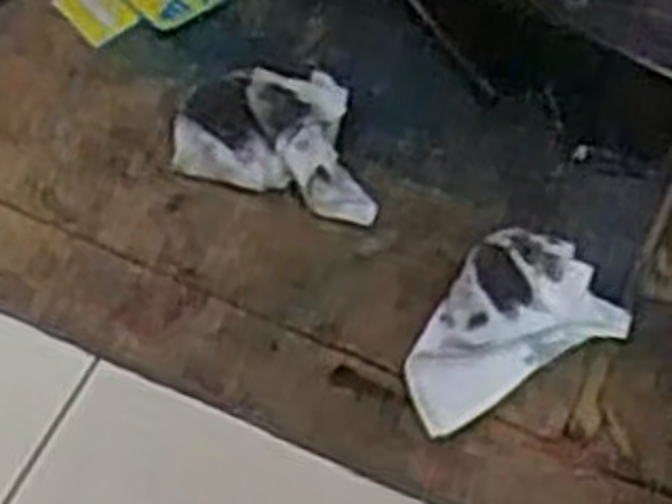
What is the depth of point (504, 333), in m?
0.584
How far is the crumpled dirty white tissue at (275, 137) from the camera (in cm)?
64.2
